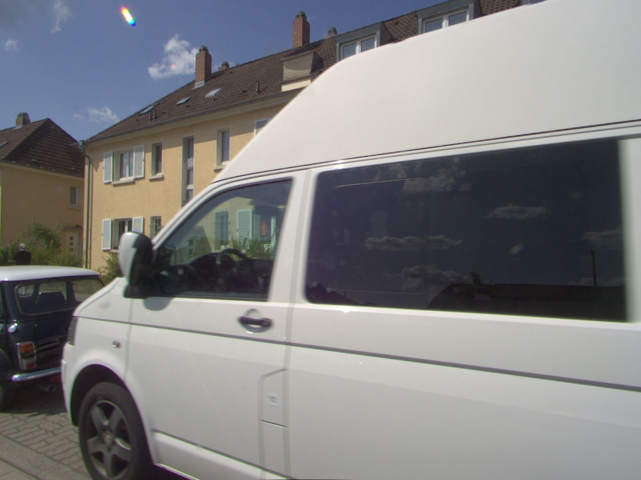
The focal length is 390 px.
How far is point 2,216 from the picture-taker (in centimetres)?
2087

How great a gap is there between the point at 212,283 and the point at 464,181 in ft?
5.92

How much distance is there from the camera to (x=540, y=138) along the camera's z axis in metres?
1.36

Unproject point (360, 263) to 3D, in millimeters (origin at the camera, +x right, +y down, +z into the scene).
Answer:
(181, 104, 1795)

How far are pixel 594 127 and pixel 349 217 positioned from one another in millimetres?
974

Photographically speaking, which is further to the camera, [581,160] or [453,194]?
[453,194]

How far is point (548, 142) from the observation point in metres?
1.47

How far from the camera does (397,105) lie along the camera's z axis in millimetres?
1674

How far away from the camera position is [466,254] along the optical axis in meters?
1.44

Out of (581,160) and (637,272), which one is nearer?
(637,272)

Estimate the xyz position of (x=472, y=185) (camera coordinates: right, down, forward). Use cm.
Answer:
(58, -20, 153)

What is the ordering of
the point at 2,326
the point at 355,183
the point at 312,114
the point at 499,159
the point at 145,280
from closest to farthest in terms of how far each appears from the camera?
the point at 499,159 → the point at 355,183 → the point at 312,114 → the point at 145,280 → the point at 2,326

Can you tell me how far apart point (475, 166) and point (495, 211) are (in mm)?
188

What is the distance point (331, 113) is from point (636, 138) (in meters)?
1.17

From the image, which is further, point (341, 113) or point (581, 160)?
point (341, 113)

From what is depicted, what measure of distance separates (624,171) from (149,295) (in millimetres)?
2168

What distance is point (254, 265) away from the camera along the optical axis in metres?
2.56

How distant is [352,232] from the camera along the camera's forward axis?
170cm

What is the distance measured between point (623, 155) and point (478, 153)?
0.43 meters

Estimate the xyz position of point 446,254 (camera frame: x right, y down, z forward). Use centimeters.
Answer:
(46, 5, 147)

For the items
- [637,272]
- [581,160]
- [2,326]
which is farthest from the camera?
[2,326]

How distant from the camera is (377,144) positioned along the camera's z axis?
1.71 metres

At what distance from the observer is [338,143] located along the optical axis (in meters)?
1.86
